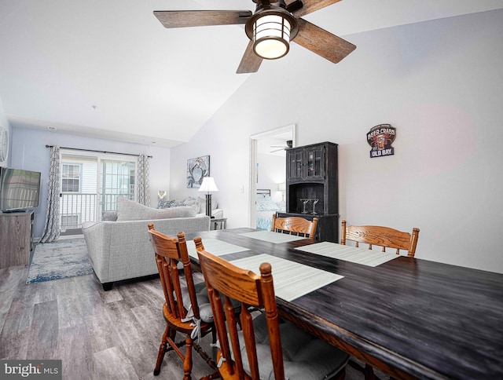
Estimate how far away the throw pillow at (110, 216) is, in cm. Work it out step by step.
Endpoints: (101, 215), (117, 215)
Real size ~ 23.2 cm
Size in the image = 117 - 101 = 16 px
Focal length ~ 240 px
Distance from the camera = focal length * real size / size in the image = 240 * 23.2 / 16 = 348.0 cm
